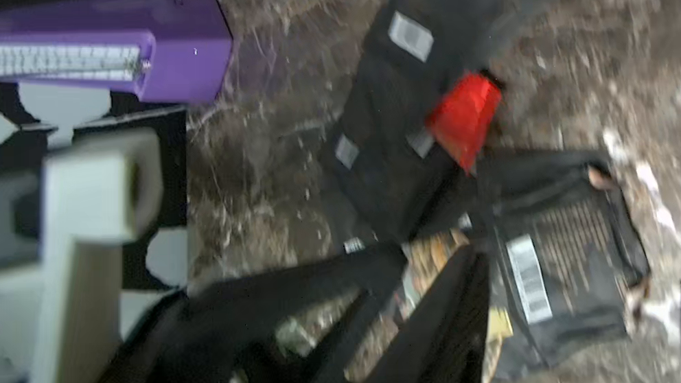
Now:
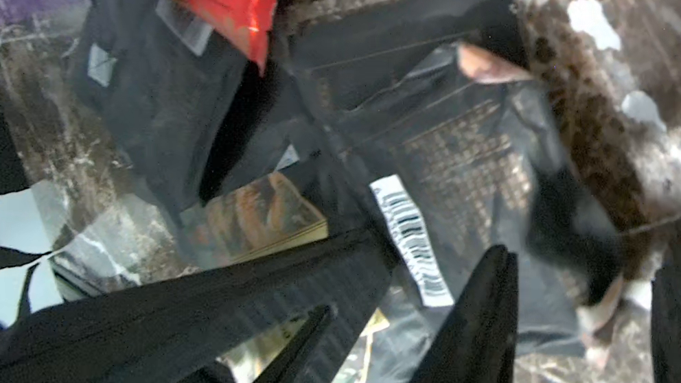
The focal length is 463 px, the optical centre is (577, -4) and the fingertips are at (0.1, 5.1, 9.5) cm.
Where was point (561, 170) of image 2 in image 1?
[625, 232]
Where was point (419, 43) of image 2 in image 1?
[566, 173]
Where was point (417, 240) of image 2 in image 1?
[532, 281]
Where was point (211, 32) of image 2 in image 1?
[432, 144]
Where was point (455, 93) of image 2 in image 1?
[576, 193]
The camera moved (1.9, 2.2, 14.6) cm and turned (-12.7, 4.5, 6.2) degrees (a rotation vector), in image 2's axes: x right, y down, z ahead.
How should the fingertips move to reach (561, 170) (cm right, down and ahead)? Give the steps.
In image 1: (625, 232)
Lens distortion: small, but non-square pixels can throw off triangulation
Depth ≈ 9.6 cm
Right of the camera ≈ -0.3 cm
Down from the camera ≈ 3.4 cm
From the fingertips = (right, down, depth) − fingertips = (-0.3, 3.4, 9.6) − (0.1, 5.1, 9.5) = (-0.4, -1.7, 0.1) cm
Would closing now pinch that exact spot? maybe
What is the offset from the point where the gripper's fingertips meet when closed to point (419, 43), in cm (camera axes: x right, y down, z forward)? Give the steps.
In image 1: (566, 173)
Lens distortion: small
Without the rotation = (566, 173) rotated by (12.7, -4.5, -6.2) degrees = (544, 65)
Parallax in x = 544 − 419 = 125 px
Pixels from centre = 544 − 577 = -33 px
Depth = (focal length × move right − pixels from centre × move ahead) / parallax = (463 × 1.9 − (-33) × 14.6) / 125 = (879.7 − (-481.8)) / 125 = 1361.5 / 125 = 10.9 cm
Right of the camera = (x − centre x) × depth / focal length = (419 − 577) × 10.9 / 463 = -3.7 cm
Down from the camera = (y − centre y) × depth / focal length = (43 − (-4)) × 10.9 / 463 = 1.1 cm
From the fingertips = (right, down, depth) − fingertips = (-3.7, 1.1, 10.9) − (0.1, 5.1, 9.5) = (-3.8, -4.0, 1.4) cm
Would closing now pinch that exact spot? no
